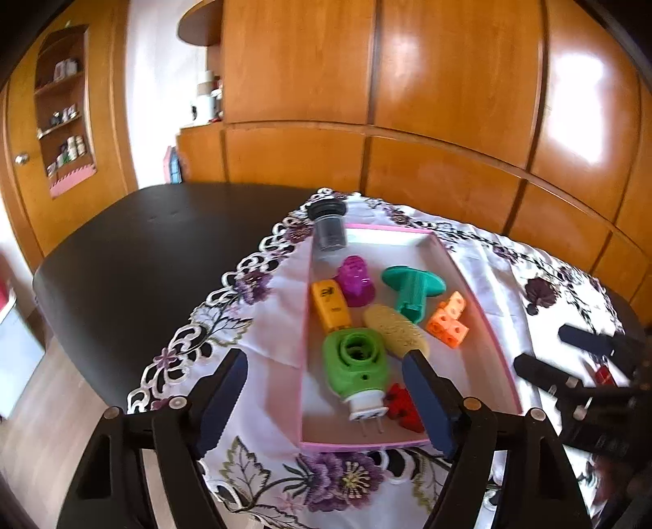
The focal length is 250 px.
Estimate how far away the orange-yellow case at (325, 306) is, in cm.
24.2
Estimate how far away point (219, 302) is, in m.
0.276
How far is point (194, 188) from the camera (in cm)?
60.1
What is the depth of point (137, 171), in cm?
130.8
